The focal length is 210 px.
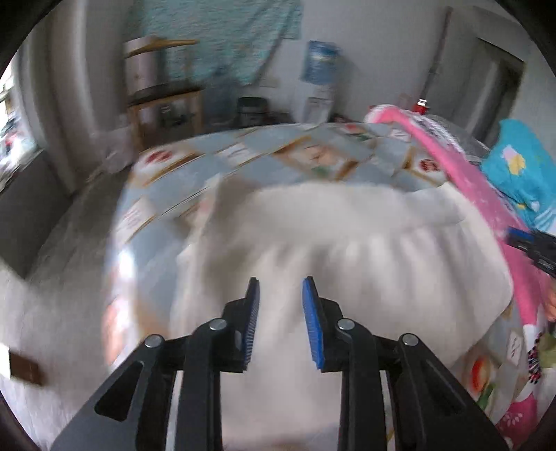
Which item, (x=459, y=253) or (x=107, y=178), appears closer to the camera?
(x=459, y=253)

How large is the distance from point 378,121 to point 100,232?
1.216 meters

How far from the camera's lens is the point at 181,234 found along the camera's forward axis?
22.1cm

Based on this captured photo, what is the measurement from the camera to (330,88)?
135.1 centimetres

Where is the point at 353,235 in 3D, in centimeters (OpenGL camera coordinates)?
(8.2, -0.2, -21.8)

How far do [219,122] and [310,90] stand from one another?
0.738m

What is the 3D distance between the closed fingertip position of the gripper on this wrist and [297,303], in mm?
46

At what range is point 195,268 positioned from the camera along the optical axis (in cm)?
17.6

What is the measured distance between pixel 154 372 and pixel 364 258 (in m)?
0.203

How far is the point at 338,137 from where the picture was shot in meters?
0.434

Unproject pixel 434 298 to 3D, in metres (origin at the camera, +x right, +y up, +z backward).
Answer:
(0.170, -0.071, -0.176)

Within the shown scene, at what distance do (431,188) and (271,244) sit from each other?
0.347 m

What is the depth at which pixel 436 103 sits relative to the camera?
1588 millimetres

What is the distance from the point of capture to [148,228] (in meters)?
0.222

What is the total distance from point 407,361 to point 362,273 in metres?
0.142

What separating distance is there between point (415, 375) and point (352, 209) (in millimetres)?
203

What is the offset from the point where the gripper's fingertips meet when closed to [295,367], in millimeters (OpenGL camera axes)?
(14, -66, -5)

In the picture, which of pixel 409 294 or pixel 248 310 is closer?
pixel 248 310

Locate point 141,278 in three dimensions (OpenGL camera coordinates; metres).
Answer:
(-0.139, -0.046, -0.183)

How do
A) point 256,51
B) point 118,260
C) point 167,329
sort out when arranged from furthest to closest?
point 256,51
point 118,260
point 167,329

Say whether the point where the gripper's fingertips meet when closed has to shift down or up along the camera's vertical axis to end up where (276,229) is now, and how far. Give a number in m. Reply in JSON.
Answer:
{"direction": "up", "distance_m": 0.039}

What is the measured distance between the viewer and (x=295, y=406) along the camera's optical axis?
115 mm

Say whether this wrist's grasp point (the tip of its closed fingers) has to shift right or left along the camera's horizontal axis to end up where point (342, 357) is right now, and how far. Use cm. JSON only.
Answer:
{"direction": "right", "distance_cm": 2.4}

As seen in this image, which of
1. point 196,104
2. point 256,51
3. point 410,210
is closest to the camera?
point 410,210

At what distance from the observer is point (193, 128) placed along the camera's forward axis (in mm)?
1338

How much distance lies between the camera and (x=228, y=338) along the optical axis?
72 millimetres
